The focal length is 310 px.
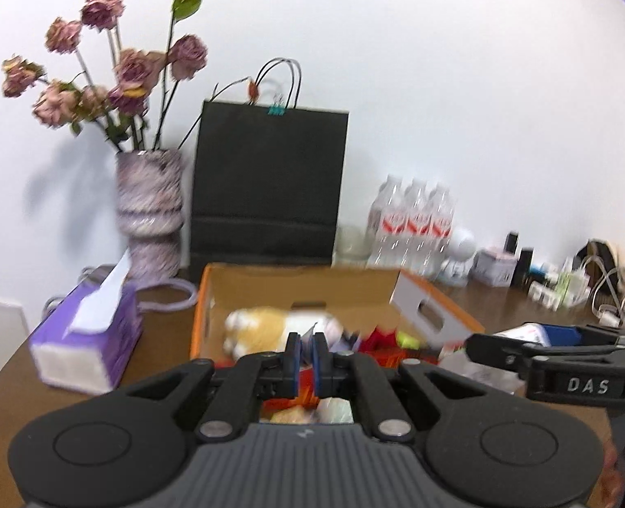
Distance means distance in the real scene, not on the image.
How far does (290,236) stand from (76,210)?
0.496 m

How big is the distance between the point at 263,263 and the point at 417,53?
1.885 ft

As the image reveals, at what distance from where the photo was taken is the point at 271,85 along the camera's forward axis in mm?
536

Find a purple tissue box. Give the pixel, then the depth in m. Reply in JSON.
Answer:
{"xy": [88, 337], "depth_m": 0.225}

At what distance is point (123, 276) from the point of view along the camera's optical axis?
283mm

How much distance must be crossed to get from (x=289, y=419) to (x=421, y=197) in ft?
1.765

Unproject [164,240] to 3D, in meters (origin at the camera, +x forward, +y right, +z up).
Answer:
(0.500, -0.265, 0.026)

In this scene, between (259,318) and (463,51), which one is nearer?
(259,318)

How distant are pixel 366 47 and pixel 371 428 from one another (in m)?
0.685

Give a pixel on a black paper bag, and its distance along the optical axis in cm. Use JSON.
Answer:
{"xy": [268, 182], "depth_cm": 49.4}

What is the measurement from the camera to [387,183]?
61.6 centimetres

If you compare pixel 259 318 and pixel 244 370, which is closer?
pixel 244 370

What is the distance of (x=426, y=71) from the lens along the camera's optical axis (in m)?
0.571

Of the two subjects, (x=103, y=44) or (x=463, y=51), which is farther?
(x=463, y=51)

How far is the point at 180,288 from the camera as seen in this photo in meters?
0.494

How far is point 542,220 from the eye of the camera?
76.3 cm

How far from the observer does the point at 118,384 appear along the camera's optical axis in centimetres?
25.6

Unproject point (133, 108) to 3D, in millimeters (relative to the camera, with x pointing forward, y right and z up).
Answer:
(347, -255, 212)

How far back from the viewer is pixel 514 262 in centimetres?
69.5
